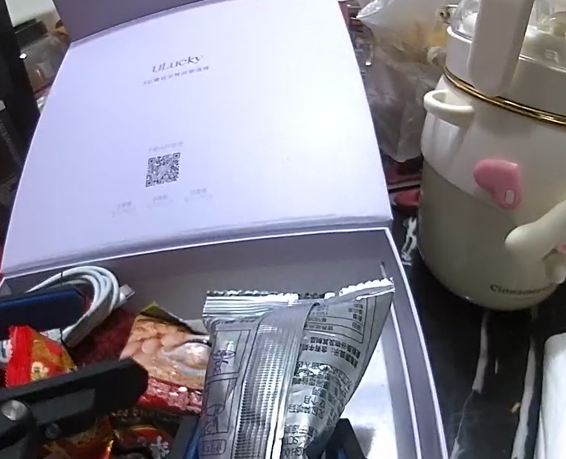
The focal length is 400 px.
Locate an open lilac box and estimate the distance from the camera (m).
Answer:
(410, 335), 0.142 m

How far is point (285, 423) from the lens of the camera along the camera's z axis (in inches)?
3.01

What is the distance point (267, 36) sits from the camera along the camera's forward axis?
0.795 feet

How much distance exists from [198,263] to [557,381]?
18.0cm

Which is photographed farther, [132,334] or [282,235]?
[282,235]

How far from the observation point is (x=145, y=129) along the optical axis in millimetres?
220

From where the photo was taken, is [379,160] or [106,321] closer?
[106,321]

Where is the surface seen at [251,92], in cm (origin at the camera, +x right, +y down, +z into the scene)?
(-1.7, -8.0, 22.0)

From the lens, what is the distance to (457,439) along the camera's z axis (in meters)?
0.148

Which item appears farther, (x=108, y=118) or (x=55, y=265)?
(x=108, y=118)

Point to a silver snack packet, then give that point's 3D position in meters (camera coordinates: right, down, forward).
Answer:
(287, 432), at (0.001, 0.042, 0.075)

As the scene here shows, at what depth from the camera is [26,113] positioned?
268mm

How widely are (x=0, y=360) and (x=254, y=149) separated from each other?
16.4cm

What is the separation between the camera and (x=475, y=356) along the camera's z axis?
0.180 meters

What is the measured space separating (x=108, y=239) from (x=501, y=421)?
21.5 cm

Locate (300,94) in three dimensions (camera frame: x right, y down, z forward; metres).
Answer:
(0.010, -0.076, 0.215)

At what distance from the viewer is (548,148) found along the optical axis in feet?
0.428

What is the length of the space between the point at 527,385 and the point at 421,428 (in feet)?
0.286

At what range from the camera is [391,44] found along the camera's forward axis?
25.0 centimetres
